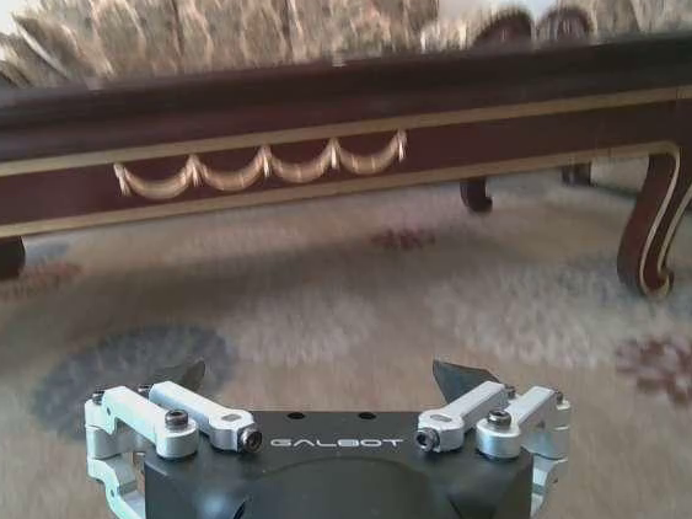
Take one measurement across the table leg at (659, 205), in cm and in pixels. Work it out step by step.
Real span ≈ 27.8 cm
Edge pixels: (638, 291), (674, 151)
Apparent span = √((674 - 638)² + (291 - 151)²) = 145 px
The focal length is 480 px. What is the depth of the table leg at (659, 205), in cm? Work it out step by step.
Depth = focal length × real span / apparent span = 480 × 27.8 / 145 = 92.0 cm
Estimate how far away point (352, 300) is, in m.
1.10
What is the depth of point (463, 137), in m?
0.79
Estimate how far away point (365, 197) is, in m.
1.96
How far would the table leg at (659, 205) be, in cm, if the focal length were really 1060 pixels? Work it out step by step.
Depth = focal length × real span / apparent span = 1060 × 27.8 / 145 = 203.2 cm
